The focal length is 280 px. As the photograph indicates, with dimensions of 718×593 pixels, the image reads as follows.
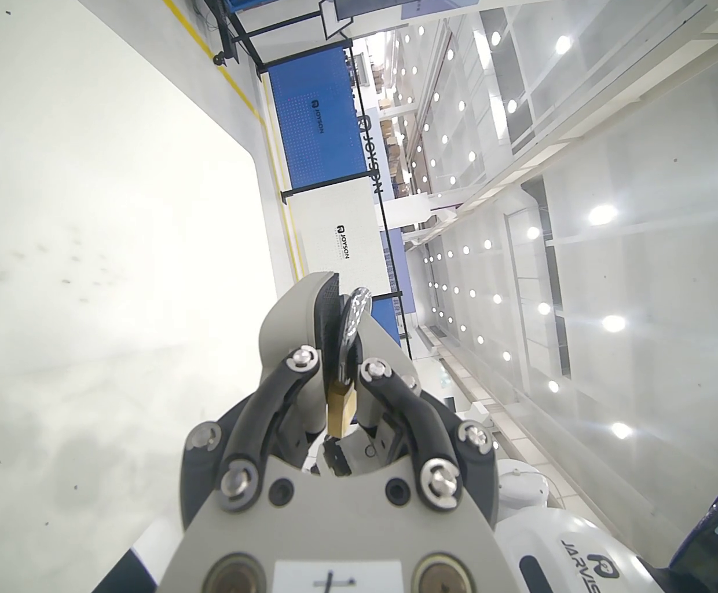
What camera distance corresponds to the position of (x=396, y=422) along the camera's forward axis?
0.079 m

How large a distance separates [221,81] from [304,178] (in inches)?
47.68

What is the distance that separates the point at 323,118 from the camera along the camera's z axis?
3076 millimetres

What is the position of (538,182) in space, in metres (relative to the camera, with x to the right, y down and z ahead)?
(3.142, -1.999, 4.864)

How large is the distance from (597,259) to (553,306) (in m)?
1.182

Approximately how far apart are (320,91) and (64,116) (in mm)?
3528

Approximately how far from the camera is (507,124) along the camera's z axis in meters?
4.822

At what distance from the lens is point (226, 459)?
0.060 metres

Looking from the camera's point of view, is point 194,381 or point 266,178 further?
point 266,178

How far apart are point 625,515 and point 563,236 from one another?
4.332 metres

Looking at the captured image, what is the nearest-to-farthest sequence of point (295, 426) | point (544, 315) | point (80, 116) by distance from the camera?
point (295, 426), point (80, 116), point (544, 315)

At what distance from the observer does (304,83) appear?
10.022 ft

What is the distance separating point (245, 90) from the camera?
8.463 feet

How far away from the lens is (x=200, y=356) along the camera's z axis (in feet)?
1.358

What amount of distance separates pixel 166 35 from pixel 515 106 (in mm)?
5098

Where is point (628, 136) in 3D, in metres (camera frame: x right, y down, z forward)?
(3.361, -1.989, 3.284)

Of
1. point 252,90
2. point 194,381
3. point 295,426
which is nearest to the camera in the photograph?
point 295,426

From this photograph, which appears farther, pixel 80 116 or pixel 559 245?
pixel 559 245

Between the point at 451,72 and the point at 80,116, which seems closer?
the point at 80,116

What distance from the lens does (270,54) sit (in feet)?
9.693

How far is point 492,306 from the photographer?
650.8cm

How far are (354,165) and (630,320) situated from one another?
13.626ft

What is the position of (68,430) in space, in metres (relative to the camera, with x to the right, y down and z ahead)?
(-0.256, 0.118, 0.215)
